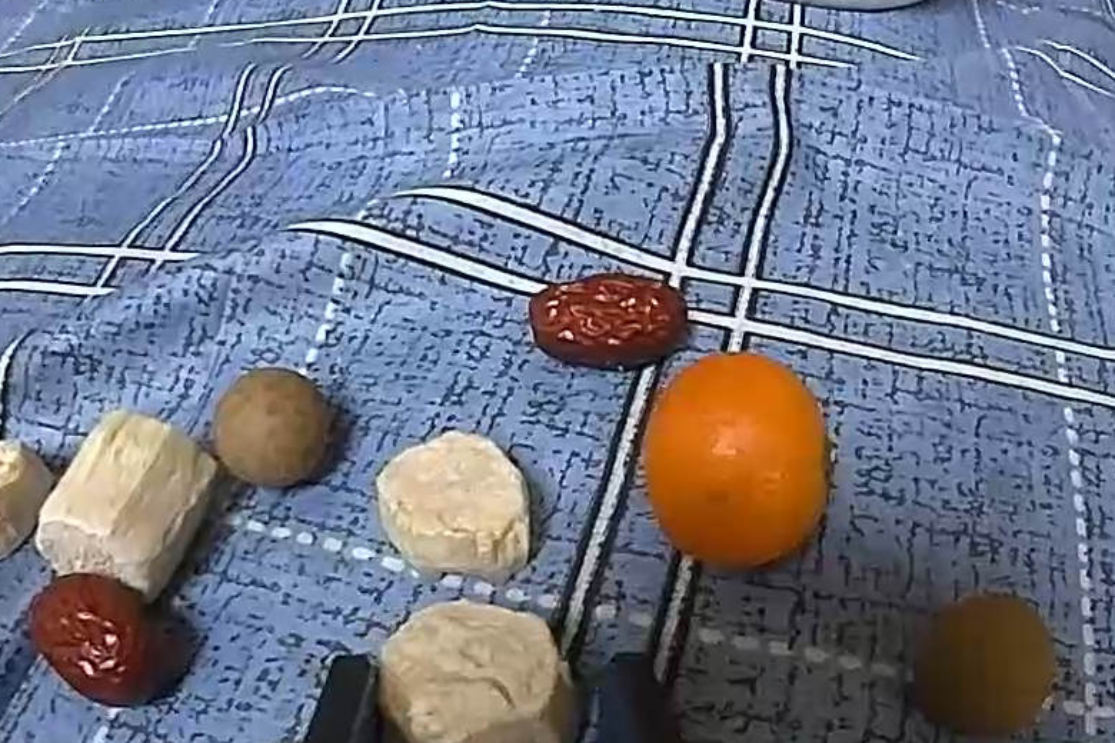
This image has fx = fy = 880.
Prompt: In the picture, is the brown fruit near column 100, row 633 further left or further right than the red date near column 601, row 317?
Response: left

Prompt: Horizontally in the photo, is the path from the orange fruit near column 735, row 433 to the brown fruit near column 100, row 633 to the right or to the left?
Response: left

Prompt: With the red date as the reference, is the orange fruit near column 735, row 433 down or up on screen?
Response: down

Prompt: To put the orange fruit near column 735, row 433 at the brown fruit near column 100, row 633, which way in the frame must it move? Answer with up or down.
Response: down

